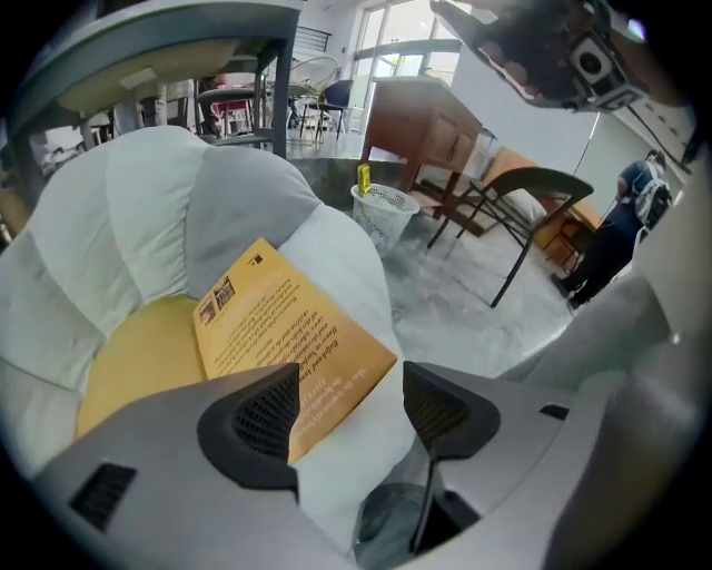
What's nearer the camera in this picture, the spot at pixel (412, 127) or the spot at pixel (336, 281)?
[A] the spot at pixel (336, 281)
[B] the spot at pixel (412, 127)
A
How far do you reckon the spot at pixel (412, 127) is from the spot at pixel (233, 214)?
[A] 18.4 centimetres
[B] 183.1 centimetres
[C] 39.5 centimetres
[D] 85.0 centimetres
D
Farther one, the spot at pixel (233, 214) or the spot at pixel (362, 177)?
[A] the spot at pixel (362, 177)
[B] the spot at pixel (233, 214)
A
